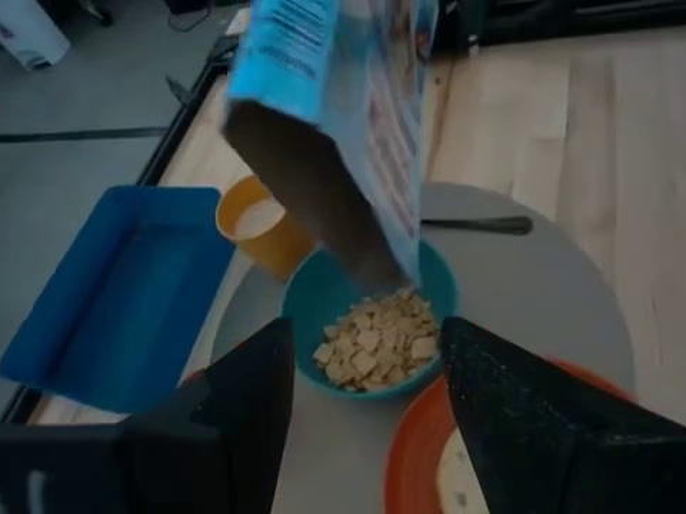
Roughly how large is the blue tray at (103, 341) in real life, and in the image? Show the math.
Physical span ≈ 26.3 cm
Opposite edges: (75, 401), (169, 188)
Span in the image = √((169 - 75)² + (401 - 188)²) = 233 px
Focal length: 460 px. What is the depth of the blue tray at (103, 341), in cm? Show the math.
Depth = focal length · physical span / span in the image = 460 · 26.3 / 233 = 51.9 cm
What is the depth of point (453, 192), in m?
0.496
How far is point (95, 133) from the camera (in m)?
2.544
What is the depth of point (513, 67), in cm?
57.1
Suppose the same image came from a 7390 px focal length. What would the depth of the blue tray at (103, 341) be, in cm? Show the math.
Depth = focal length · physical span / span in the image = 7390 · 26.3 / 233 = 834.2 cm
